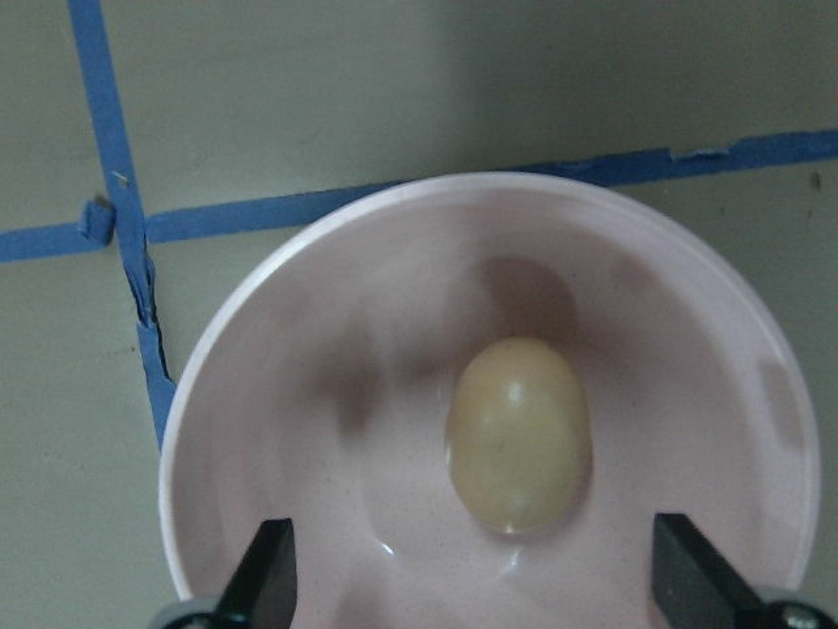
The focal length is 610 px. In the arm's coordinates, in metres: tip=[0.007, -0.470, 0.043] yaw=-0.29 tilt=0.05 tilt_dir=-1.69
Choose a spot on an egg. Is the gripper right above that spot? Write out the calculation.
Egg: pixel (520, 437)
Spot straight below the gripper: (465, 508)
Gap right in the image ≈ 0.015 m
Gap up in the image ≈ 0.023 m
Image right, in the arm's axes = (cos(yaw), sin(yaw)) = (cos(-0.29), sin(-0.29)) = (0.958, -0.286)
Image up, in the arm's axes = (-sin(yaw), cos(yaw)) = (0.286, 0.958)
Move = gap right × image right + gap up × image up = 0.015 × (0.958, -0.286) + 0.023 × (0.286, 0.958) = (0.021, 0.018) m
Target = tip + move = (0.007, -0.470) + (0.021, 0.018) = (0.028, -0.452) m
Distance to move = √(0.021² + 0.018²) = 0.028 m
Lined up (within 0.02 m)? 0.028 ≥ 0.02, so no
